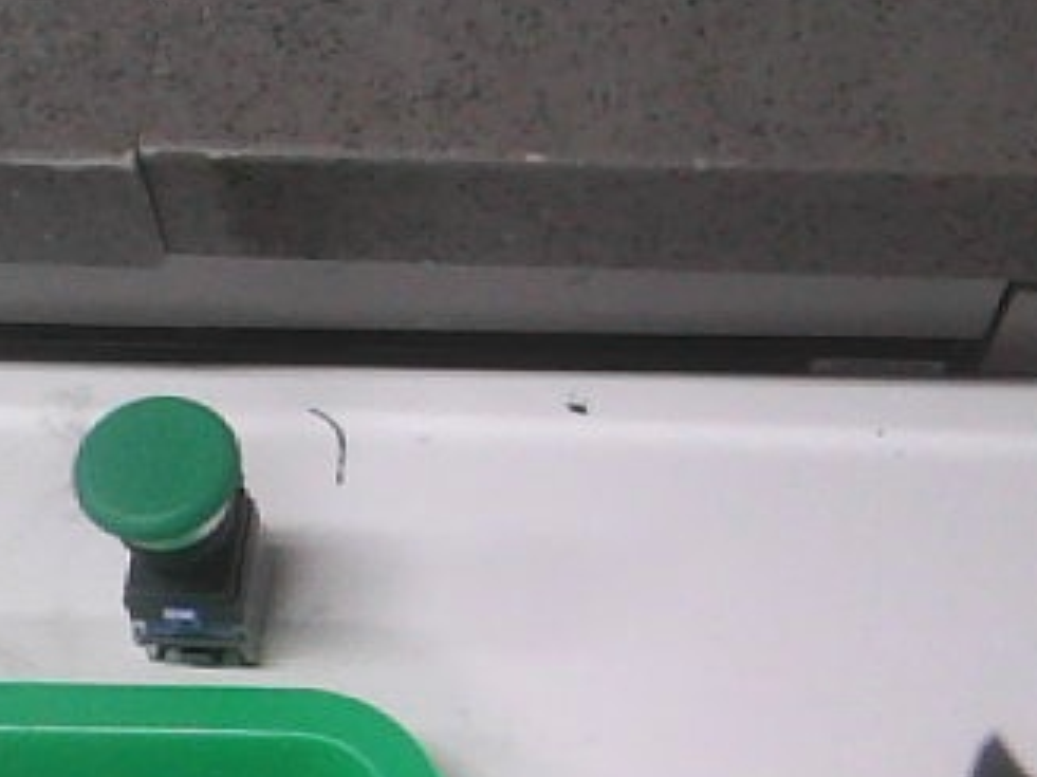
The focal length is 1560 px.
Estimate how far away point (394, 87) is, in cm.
38.7
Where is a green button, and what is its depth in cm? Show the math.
Location: (163, 461)
Opposite edges: (74, 472), (239, 472)
Span in pixels = 239 − 74 = 165 px
Real span ≈ 3.7 cm
Distance = focal length × real span / span in pixels = 1560 × 3.7 / 165 = 35.0 cm
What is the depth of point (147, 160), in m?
0.38
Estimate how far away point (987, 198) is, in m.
0.38
